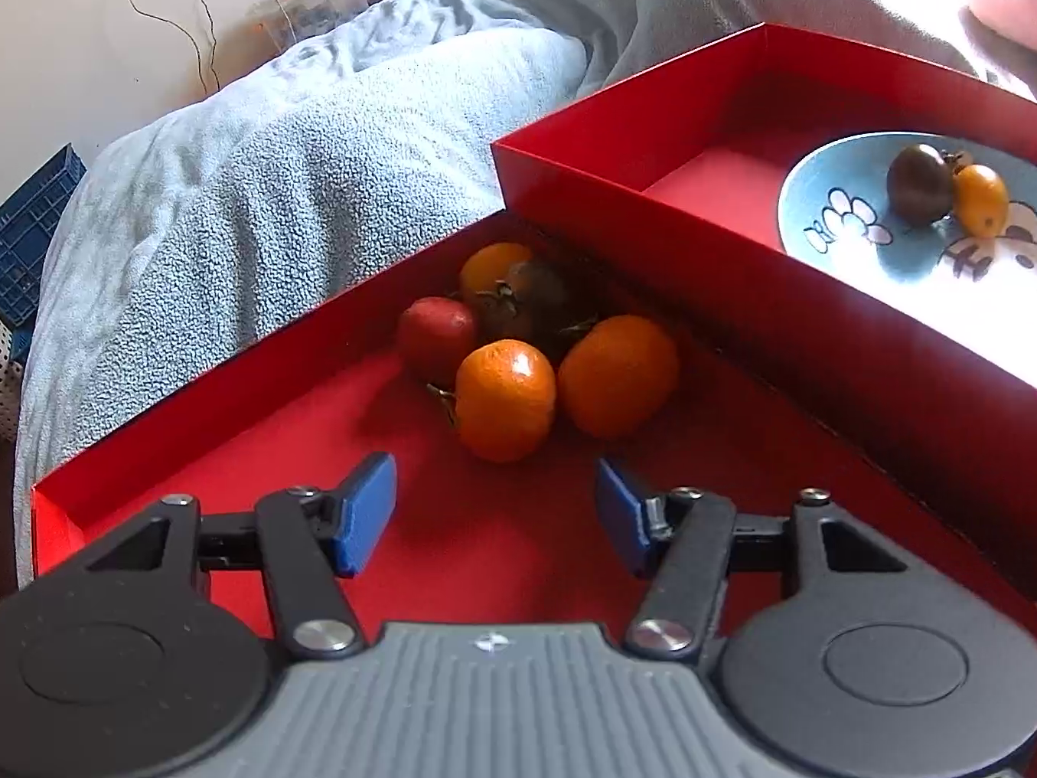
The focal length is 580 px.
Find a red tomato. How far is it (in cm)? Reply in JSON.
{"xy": [436, 335], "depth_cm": 20.1}
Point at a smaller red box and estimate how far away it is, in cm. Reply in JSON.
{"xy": [649, 158], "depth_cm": 28.7}
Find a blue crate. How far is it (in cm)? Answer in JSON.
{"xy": [25, 234], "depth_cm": 113.3}
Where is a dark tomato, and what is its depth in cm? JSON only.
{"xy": [532, 301], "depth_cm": 19.5}
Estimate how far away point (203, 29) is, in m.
1.417
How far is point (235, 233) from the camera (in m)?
0.271
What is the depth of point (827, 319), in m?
0.138
